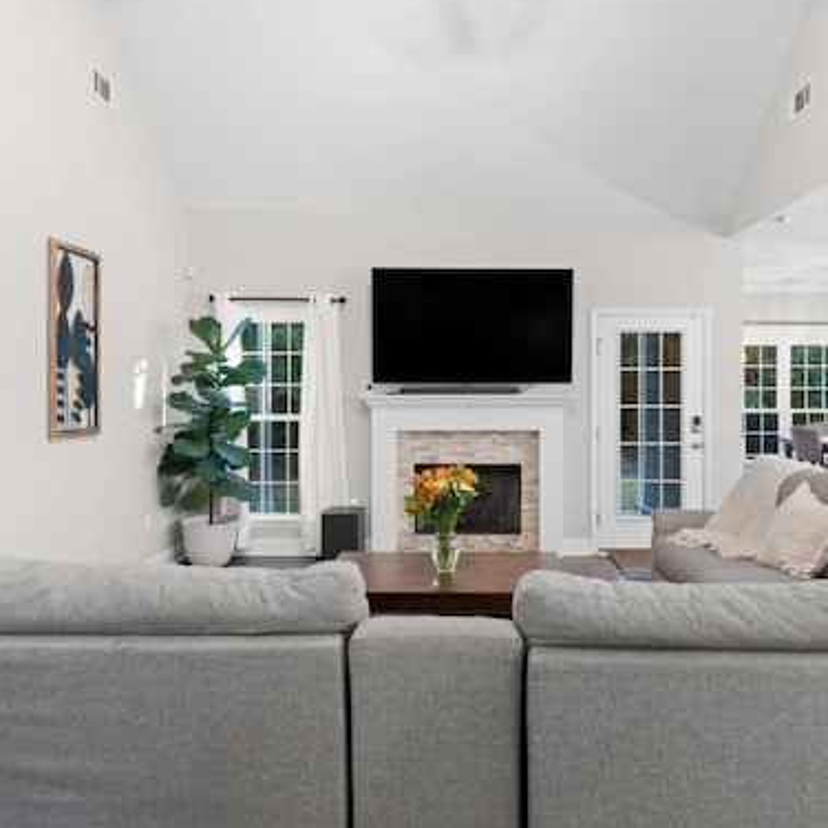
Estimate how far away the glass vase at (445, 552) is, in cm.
374.6
